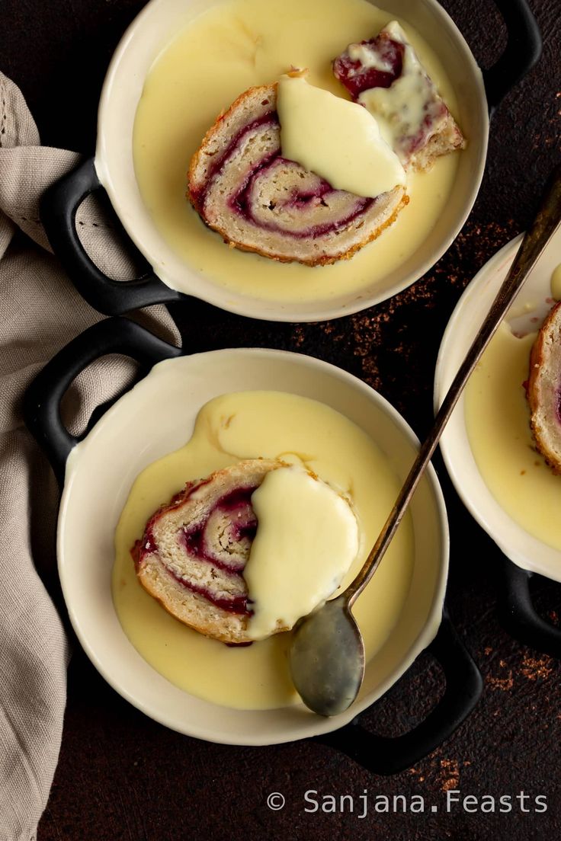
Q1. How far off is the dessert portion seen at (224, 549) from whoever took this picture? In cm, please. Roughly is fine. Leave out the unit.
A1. 41

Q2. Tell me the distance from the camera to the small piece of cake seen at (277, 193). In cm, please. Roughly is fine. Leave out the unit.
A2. 42

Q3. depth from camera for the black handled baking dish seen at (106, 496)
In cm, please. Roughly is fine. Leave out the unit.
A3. 43

